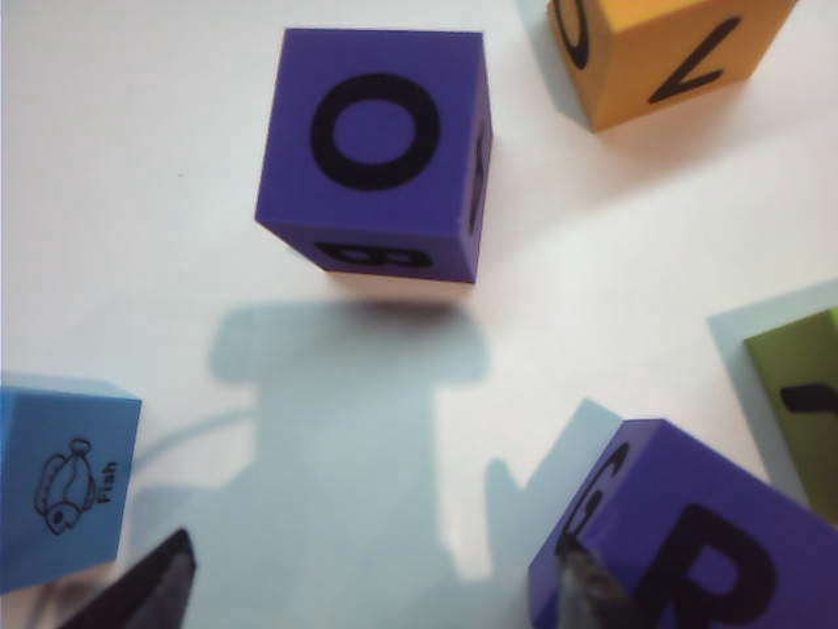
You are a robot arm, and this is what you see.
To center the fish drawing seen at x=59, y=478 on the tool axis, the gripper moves 91 millimetres to the left and 37 millimetres down.
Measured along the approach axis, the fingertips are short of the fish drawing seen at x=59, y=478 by 54 millimetres.
